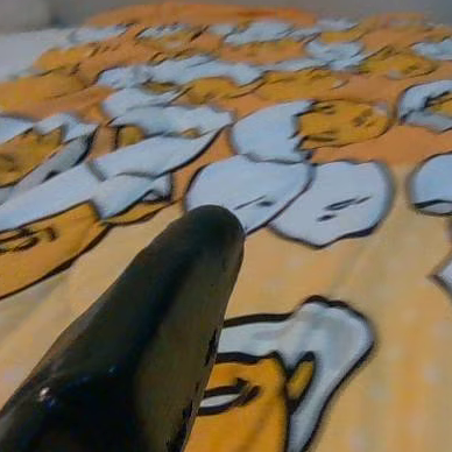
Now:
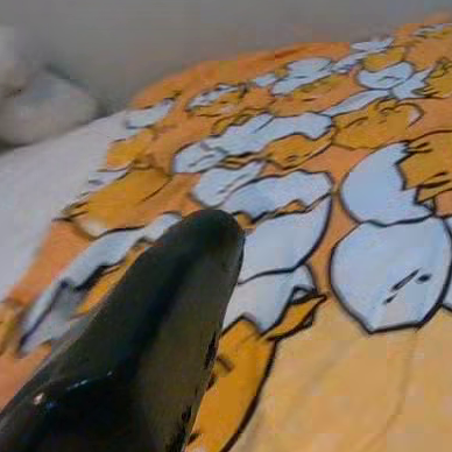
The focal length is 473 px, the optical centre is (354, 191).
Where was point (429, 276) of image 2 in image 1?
[271, 203]
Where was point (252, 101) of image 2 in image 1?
[199, 44]
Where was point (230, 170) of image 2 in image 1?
[146, 93]
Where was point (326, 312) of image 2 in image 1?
[166, 214]
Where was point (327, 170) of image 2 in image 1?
[234, 111]
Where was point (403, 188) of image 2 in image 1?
[292, 136]
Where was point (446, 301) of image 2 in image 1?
[273, 222]
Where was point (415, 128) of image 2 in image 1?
[329, 94]
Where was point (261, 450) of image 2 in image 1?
[49, 300]
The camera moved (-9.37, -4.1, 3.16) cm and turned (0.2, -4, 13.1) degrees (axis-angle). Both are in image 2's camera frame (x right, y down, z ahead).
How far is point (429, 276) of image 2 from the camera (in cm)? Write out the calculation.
Same point in image 1: (271, 203)
Lens distortion: small
With the camera's turn undone = (271, 203) rotated by (-0.2, 4, -13.1) degrees = (309, 219)
Disparity in x = 309 - 429 = -120 px
Pixels from centre = 309 - 354 = -45 px
Depth = (focal length * move right - pixels from centre * move ahead) / disparity = (473 * (-9.37) - (-45) * 3.16) / (-120) = (-4432.01 - (-142.2)) / (-120) = -4289.81 / (-120) = 35.7 cm
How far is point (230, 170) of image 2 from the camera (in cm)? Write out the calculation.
Same point in image 1: (146, 93)
Lens distortion: small
With the camera's turn undone = (146, 93) rotated by (-0.2, 4, -13.1) degrees = (168, 142)
Disparity in x = 168 - 230 = -62 px
Pixels from centre = 168 - 354 = -186 px
Depth = (focal length * move right - pixels from centre * move ahead) / disparity = (473 * (-9.37) - (-186) * 3.16) / (-62) = (-4432.01 - (-587.76)) / (-62) = -3844.25 / (-62) = 62.0 cm
